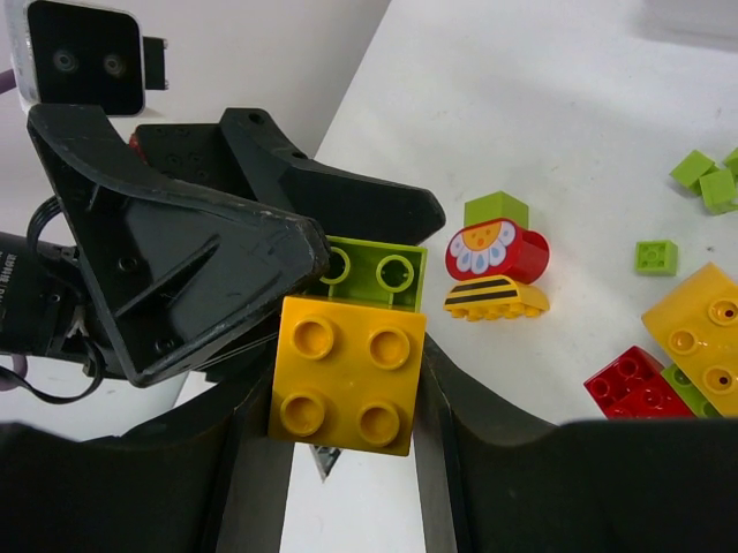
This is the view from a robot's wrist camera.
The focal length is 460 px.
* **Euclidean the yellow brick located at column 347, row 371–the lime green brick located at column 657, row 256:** 20.1 cm.
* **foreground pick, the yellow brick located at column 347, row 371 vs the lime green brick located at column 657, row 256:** The yellow brick.
